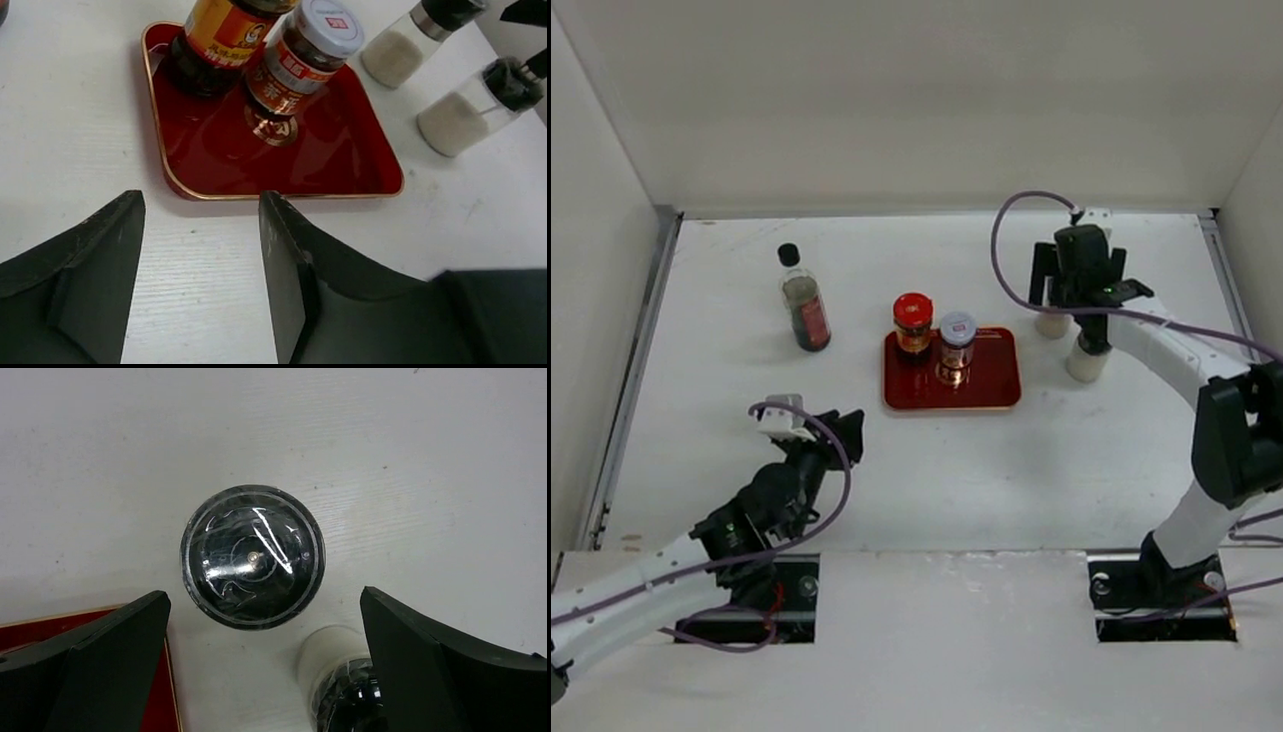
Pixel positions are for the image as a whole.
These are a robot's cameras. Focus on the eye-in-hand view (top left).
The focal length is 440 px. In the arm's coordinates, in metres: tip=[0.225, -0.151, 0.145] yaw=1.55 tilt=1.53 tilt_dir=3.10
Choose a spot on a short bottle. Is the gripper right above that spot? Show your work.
Short bottle: pixel (474, 111)
Where the gripper would land: (99, 309)
Error right in the picture ≈ 0.332 m
Error up in the picture ≈ 0.223 m
Picture right, in the arm's axes = (cos(yaw), sin(yaw)) = (cos(1.55), sin(1.55)) = (0.021, 1.000)
Picture up, in the arm's axes = (-sin(yaw), cos(yaw)) = (-1.000, 0.021)
Move = error right × picture right + error up × picture up = 0.332 × (0.021, 1.000) + 0.223 × (-1.000, 0.021) = (-0.216, 0.337) m
Goal = tip + move = (0.225, -0.151) + (-0.216, 0.337) = (0.009, 0.186) m
Distance to move = √((-0.216)² + 0.337²) = 0.400 m
Lined up (within 0.02 m)? 0.400 ≥ 0.02, so no
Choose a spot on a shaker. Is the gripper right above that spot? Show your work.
Shaker: pixel (402, 49)
Where the gripper would land: (99, 309)
Error right in the picture ≈ 0.274 m
Error up in the picture ≈ 0.302 m
Picture right, in the arm's axes = (cos(yaw), sin(yaw)) = (cos(1.55), sin(1.55)) = (0.021, 1.000)
Picture up, in the arm's axes = (-sin(yaw), cos(yaw)) = (-1.000, 0.021)
Move = error right × picture right + error up × picture up = 0.274 × (0.021, 1.000) + 0.302 × (-1.000, 0.021) = (-0.296, 0.280) m
Goal = tip + move = (0.225, -0.151) + (-0.296, 0.280) = (-0.071, 0.129) m
Distance to move = √((-0.296)² + 0.280²) = 0.407 m
Lined up (within 0.02 m)? 0.407 ≥ 0.02, so no
